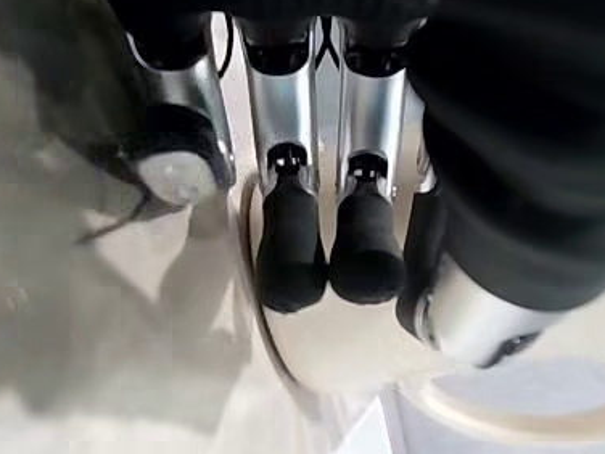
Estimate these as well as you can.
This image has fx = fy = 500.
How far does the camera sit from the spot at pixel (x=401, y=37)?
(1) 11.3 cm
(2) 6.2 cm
1
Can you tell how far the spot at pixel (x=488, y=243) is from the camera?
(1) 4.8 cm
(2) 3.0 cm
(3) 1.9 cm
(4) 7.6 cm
4
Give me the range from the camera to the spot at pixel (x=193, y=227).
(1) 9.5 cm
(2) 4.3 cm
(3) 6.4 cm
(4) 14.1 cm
4
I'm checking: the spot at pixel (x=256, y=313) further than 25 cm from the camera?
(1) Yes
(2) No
2
